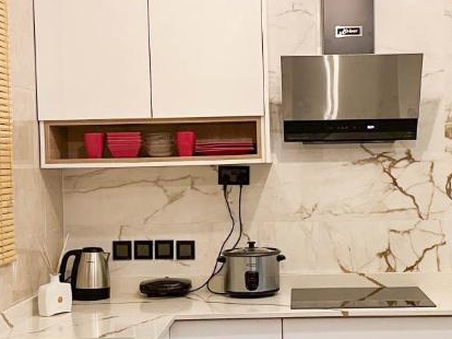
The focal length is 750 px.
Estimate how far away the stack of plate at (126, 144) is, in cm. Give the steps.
Edge pixels: (105, 142), (142, 142)
True span ~ 15.4 cm
Span in the image = 142 - 105 = 37 px
Depth = focal length * true span / span in the image = 750 * 15.4 / 37 = 312.2 cm
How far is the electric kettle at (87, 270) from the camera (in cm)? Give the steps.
Edge pixels: (84, 247), (84, 300)
True span ~ 23.0 cm
Span in the image = 300 - 247 = 53 px
Depth = focal length * true span / span in the image = 750 * 23.0 / 53 = 325.5 cm
